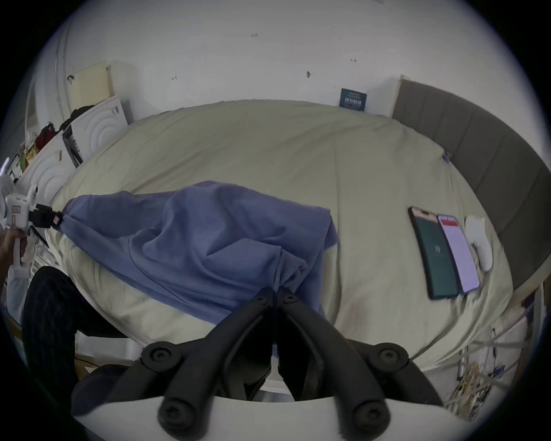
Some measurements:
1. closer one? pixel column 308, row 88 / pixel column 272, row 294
Pixel column 272, row 294.
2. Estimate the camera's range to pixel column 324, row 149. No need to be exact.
0.33 meters.
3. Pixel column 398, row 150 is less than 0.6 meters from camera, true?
Yep.
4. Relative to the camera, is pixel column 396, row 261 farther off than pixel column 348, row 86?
Nope.
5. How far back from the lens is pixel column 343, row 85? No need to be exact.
0.74 meters.
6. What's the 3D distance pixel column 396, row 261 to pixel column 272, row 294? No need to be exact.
0.17 meters.
